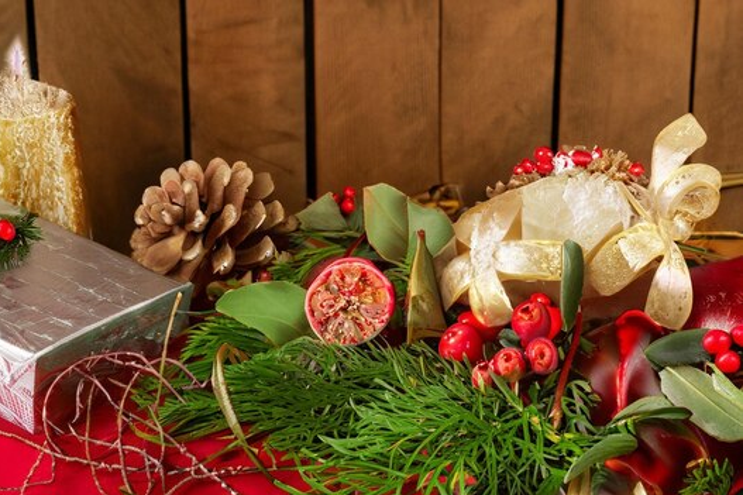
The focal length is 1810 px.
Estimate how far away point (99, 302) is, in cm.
85.7
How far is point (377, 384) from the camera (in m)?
0.821
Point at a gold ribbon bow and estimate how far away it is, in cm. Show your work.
Pixel: (663, 224)
Edges: (646, 312), (694, 117)
Size in pixels = sqrt((694 - 646)**2 + (312 - 117)**2) = 201 px
Actual size ~ 9.1 cm
Distance = focal length * actual size / size in pixels = 1810 * 9.1 / 201 = 81.9 cm
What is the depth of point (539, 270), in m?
0.798
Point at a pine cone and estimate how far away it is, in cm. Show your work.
Pixel: (207, 222)
Edges: (130, 237), (293, 216)
Size in pixels = sqrt((293 - 130)**2 + (237 - 216)**2) = 164 px
Actual size ~ 9.0 cm
Distance = focal length * actual size / size in pixels = 1810 * 9.0 / 164 = 99.3 cm
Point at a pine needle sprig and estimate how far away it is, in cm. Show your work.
Pixel: (392, 449)
Edges: (164, 423), (591, 444)
Size in pixels = sqrt((591 - 164)**2 + (444 - 423)**2) = 428 px
Actual size ~ 18.3 cm
Distance = focal length * actual size / size in pixels = 1810 * 18.3 / 428 = 77.4 cm
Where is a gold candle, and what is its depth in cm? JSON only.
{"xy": [13, 144], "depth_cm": 95.3}
